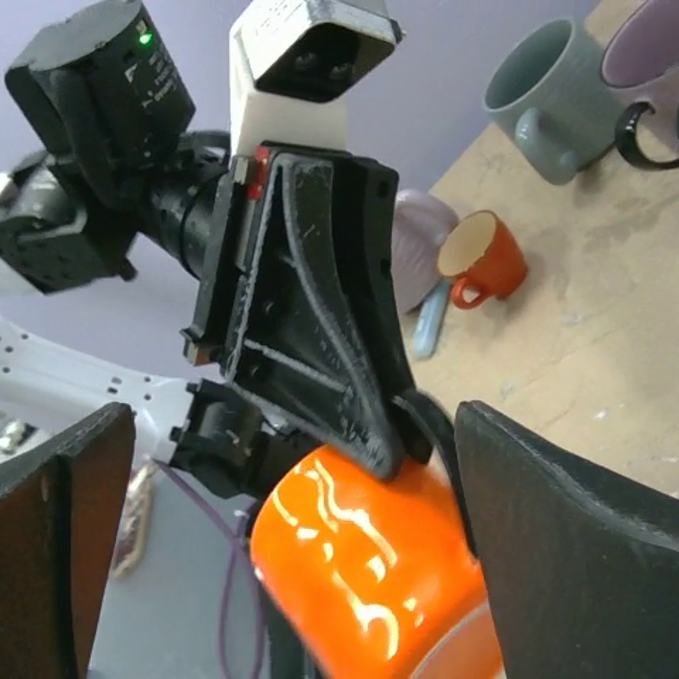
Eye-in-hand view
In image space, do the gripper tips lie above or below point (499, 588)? Above
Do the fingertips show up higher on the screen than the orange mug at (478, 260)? No
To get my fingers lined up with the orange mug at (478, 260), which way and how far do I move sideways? Right by 13.9 cm
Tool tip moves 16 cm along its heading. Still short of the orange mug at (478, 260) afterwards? Yes
